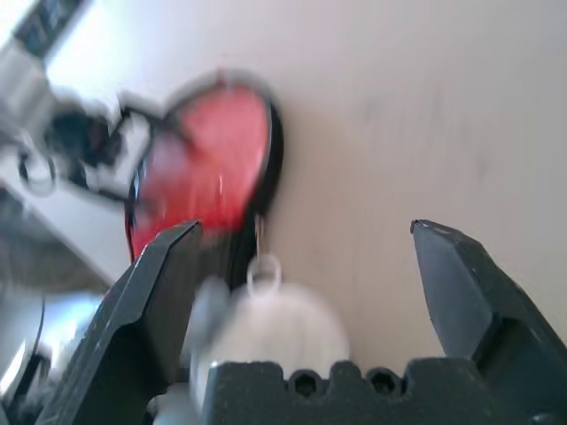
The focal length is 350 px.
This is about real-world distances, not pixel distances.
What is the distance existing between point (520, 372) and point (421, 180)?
0.600 ft

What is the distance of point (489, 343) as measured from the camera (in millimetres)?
78

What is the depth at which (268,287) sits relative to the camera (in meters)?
0.261

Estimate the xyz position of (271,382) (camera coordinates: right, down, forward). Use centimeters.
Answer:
(-0.1, 3.0, 6.2)

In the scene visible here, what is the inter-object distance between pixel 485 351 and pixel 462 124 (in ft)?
0.674

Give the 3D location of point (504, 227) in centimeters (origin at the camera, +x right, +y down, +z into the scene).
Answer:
(13.2, 0.9, 20.2)

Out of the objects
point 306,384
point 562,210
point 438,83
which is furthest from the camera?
point 438,83

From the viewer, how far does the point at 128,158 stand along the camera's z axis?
0.419m

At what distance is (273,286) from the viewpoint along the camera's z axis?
10.23 inches

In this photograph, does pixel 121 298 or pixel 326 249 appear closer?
pixel 121 298

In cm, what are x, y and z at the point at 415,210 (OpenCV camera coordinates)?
(9.1, -0.1, 23.3)

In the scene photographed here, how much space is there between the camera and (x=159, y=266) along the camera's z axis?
8.6 cm

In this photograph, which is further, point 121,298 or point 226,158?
point 226,158

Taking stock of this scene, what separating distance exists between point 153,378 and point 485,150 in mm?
234

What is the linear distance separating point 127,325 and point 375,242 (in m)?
0.193

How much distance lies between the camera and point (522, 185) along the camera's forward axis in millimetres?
207

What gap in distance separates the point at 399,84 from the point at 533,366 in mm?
260

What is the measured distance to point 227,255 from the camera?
27.2cm

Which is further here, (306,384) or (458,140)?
(458,140)

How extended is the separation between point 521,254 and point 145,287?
19.9 cm

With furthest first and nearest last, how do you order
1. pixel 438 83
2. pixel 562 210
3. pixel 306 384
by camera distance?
pixel 438 83 > pixel 562 210 > pixel 306 384

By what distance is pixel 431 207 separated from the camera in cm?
22.8

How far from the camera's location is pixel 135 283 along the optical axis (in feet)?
0.267
